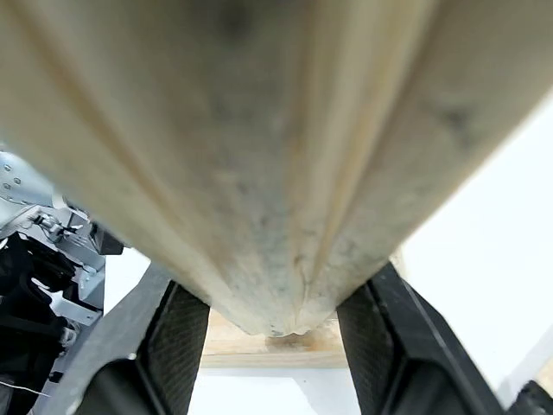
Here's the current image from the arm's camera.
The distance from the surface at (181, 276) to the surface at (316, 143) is 4.6 cm.
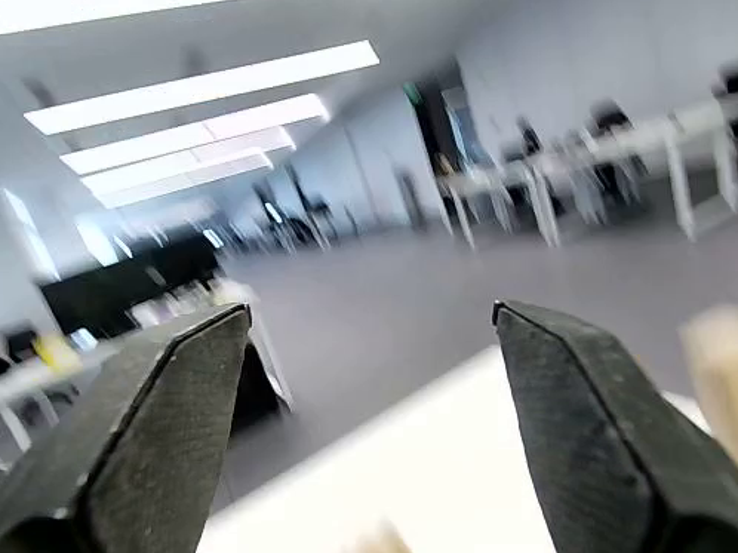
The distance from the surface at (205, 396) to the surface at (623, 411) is 6.6 cm.
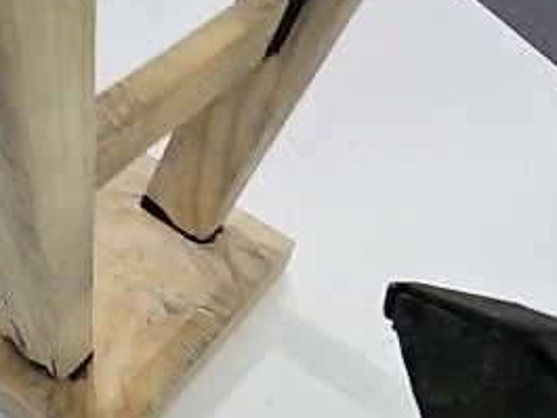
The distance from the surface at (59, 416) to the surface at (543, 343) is 17.2 cm.
